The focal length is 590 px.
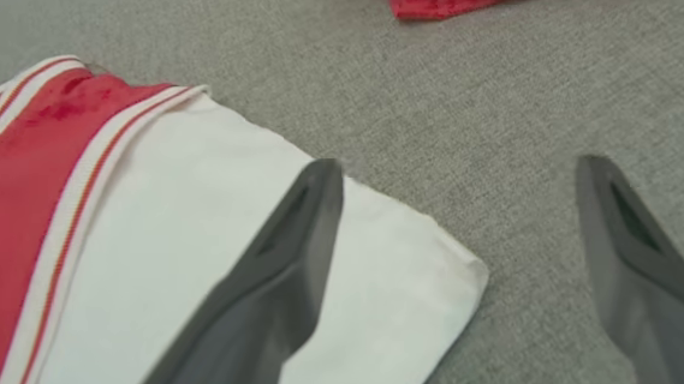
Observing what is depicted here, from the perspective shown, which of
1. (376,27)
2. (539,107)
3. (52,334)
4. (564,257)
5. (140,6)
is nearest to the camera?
(564,257)

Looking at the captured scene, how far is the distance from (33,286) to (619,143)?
0.558ft

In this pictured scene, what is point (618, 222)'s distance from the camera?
8.4cm

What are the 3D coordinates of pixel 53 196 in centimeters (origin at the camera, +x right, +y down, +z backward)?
(-9.0, 0.1, -20.4)

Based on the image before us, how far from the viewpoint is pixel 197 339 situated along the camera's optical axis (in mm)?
75

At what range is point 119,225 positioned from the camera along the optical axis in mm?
191

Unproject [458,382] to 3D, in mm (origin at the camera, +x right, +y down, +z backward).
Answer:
(26, 42, -134)

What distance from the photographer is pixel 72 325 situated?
18.0 centimetres

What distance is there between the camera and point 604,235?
0.276 ft

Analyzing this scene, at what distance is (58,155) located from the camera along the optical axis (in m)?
0.21

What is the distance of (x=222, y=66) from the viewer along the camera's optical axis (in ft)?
0.74

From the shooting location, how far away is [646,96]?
0.482 feet

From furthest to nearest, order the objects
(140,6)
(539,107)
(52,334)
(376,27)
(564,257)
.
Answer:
(140,6) → (376,27) → (52,334) → (539,107) → (564,257)

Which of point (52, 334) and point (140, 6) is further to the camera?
point (140, 6)

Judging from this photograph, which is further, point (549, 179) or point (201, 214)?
point (201, 214)

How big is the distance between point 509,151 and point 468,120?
17mm

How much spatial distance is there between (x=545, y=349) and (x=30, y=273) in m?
0.15

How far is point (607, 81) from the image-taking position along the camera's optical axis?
154 mm

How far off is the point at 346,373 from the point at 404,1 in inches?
4.76

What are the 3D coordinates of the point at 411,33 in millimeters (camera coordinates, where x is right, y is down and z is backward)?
(23, -53, -194)

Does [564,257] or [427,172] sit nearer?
[564,257]

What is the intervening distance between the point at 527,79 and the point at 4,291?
166 millimetres
